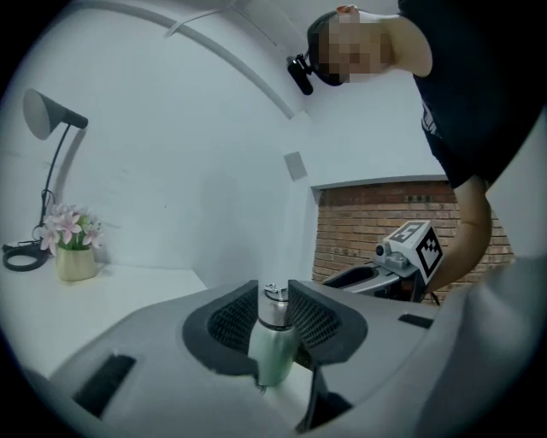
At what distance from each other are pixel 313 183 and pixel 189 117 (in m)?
0.965

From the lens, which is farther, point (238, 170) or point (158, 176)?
point (238, 170)

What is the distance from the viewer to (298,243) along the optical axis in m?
0.948

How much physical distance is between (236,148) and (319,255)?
101.7 centimetres

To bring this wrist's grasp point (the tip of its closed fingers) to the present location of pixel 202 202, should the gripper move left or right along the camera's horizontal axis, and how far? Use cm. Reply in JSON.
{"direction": "left", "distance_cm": 33.9}

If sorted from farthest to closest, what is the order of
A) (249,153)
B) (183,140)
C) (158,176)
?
1. (249,153)
2. (183,140)
3. (158,176)

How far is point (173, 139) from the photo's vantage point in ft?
1.374

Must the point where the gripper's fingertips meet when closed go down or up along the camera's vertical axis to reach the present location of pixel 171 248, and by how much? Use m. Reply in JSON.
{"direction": "down", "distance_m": 0.075}

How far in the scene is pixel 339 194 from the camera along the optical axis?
103.0 cm

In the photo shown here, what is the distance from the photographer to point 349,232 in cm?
92.4

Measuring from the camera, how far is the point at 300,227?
966mm

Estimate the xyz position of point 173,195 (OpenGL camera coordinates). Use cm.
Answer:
(-41.8, 9.3, -45.1)

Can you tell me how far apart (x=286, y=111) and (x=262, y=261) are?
53.32 inches

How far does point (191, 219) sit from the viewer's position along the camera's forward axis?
1.685 ft

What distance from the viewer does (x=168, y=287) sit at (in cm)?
27.8

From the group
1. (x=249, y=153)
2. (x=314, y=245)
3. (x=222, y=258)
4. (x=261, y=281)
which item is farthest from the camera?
(x=314, y=245)

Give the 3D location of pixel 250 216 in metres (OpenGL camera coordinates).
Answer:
(-0.142, 0.006, -0.768)

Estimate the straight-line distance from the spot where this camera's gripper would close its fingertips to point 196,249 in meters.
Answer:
0.563

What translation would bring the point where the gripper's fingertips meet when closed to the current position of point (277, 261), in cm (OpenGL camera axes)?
(1.6, -28.3, -84.9)

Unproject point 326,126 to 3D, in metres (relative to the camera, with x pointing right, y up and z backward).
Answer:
(0.519, 0.905, -1.056)

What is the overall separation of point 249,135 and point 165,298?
891 mm

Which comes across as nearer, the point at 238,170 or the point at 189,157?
the point at 189,157

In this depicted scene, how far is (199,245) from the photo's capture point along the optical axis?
540 millimetres

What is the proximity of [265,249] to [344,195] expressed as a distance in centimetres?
78.4

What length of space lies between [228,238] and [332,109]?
1.569 metres

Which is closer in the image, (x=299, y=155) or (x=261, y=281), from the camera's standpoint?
(x=261, y=281)

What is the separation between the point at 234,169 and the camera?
670mm
